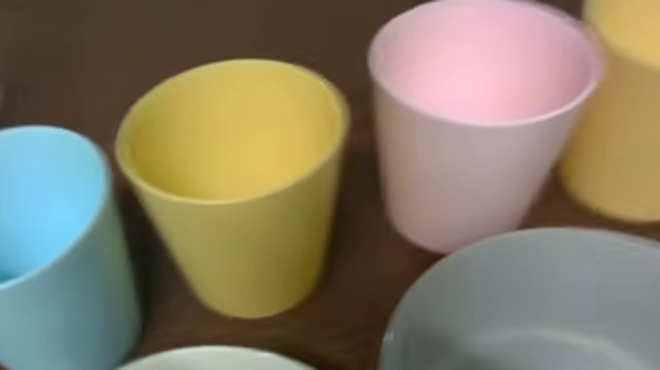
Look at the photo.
Is point x=341, y=310 located more distant from the camera compared to point x=309, y=231? Yes or no? yes
is the blue cup at pixel x=16, y=250 behind point x=409, y=250 depth-wise
Yes or no? no
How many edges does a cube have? Twelve.
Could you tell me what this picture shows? Several pastel-coloured cups, a large grey round container and part of a pale rounded item sit on a dark brown surface.
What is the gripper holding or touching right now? Nothing that can be seen; no gripper is visible.
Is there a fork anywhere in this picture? No, none is visible.
